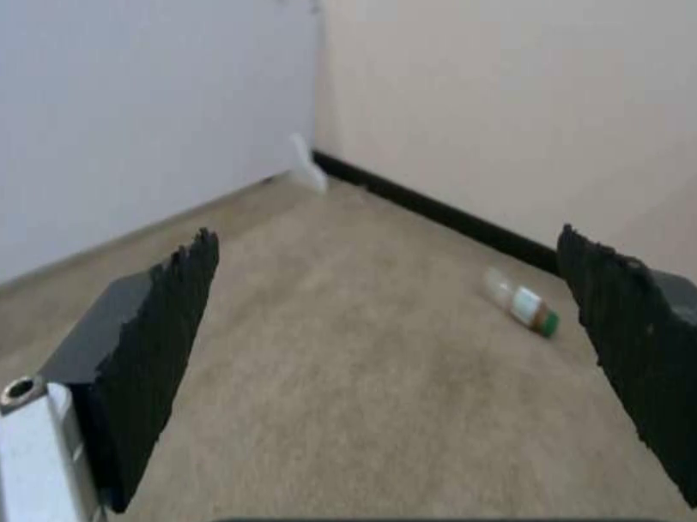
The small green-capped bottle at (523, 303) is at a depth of 0.860 m.
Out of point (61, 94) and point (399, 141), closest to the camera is point (61, 94).
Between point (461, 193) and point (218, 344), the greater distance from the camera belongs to point (461, 193).
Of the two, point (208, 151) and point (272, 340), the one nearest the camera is point (272, 340).
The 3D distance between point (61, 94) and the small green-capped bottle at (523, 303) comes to 0.917 m.
